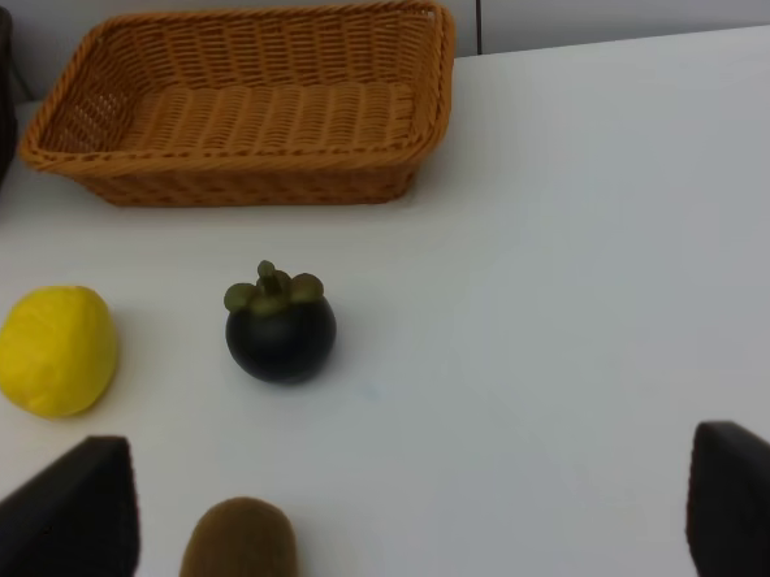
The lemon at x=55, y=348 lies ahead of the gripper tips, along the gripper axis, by 27.7 cm.
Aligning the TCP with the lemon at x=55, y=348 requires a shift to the left.
